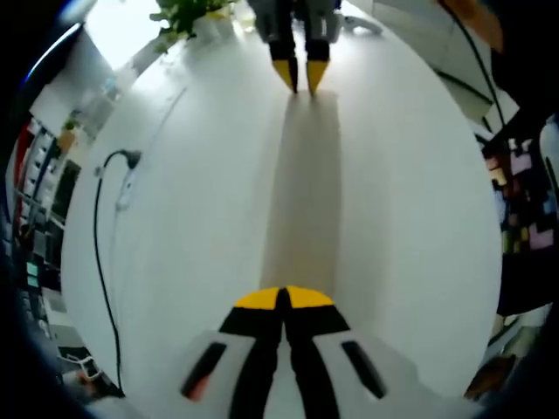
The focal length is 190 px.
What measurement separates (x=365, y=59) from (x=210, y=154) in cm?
33.6

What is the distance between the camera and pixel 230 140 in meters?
0.21

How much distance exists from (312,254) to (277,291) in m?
0.04

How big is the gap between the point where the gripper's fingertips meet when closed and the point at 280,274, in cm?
0.8

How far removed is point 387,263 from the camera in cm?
13.8

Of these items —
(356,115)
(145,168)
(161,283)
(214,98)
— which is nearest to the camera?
(161,283)

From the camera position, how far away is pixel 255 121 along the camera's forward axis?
21.5 cm

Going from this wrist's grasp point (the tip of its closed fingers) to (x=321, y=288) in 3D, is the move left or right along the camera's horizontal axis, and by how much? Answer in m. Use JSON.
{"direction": "right", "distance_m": 0.032}

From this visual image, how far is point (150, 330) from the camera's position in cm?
14.5

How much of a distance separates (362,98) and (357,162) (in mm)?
115

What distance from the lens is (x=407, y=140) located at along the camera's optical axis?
17.3 centimetres

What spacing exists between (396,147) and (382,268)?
0.13m

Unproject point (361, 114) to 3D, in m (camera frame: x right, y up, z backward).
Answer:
(0.095, 0.116, -0.194)

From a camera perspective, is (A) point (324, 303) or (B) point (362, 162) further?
(B) point (362, 162)

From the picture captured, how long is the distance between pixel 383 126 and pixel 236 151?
7.16 inches

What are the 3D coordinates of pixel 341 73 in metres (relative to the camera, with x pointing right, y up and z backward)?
(0.092, 0.218, -0.231)

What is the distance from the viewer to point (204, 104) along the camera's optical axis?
0.836 feet

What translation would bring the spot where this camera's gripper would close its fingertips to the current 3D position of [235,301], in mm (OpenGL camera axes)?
(-43, -36, -24)

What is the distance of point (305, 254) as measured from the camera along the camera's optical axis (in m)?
0.13

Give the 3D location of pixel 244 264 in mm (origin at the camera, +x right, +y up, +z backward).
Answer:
(-37, -53, -159)

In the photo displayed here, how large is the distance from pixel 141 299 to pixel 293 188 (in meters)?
0.24

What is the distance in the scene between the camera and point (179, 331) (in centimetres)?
14.3

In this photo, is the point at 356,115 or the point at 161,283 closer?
the point at 161,283

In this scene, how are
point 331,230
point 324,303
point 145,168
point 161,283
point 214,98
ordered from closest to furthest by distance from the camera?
point 324,303 < point 331,230 < point 161,283 < point 145,168 < point 214,98

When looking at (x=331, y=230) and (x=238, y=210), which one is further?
(x=238, y=210)

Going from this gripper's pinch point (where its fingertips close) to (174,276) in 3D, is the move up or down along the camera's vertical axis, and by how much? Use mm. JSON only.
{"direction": "down", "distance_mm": 26}

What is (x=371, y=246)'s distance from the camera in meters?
0.14
